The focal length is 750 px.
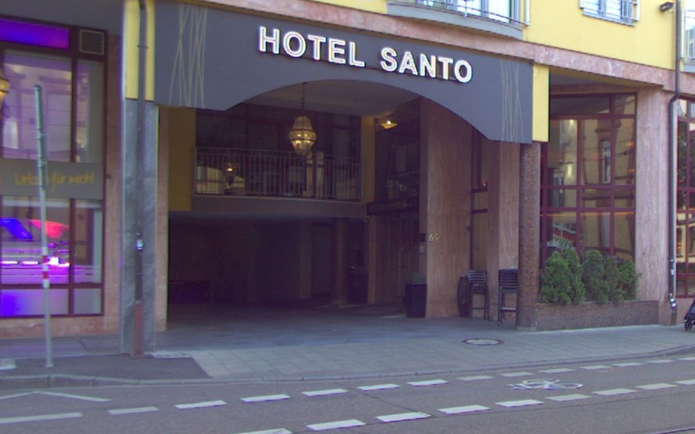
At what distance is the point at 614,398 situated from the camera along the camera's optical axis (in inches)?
322

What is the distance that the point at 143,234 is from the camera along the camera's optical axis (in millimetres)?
11306

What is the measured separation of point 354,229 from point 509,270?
28.5 ft

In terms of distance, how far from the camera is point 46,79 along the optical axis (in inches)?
538

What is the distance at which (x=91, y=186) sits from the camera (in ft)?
45.0

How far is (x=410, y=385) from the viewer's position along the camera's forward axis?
31.8ft

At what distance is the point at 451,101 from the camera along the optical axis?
43.6ft

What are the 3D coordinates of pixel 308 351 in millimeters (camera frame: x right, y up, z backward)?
(-582, -2076, -12084)

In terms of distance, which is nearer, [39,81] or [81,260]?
[39,81]

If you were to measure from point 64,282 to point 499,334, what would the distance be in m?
7.67

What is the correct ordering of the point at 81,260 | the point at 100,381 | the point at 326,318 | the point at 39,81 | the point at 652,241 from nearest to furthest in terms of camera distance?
the point at 100,381 → the point at 39,81 → the point at 652,241 → the point at 81,260 → the point at 326,318

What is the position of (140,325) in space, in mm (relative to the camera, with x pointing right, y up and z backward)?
(-2876, -1492, -11132)

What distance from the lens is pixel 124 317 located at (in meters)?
11.1

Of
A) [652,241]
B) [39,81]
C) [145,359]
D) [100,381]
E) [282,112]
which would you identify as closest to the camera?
[100,381]

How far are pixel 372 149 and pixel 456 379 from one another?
11065 mm

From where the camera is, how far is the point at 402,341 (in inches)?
515

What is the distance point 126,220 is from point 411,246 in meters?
10.7

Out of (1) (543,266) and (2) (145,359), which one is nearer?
(2) (145,359)

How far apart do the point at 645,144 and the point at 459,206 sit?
177 inches

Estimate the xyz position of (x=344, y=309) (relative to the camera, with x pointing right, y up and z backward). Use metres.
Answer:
(-0.02, -2.34, -19.74)

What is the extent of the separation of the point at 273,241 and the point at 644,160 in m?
13.1

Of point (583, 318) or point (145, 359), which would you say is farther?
point (583, 318)

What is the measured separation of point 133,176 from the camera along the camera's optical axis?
11.2 meters
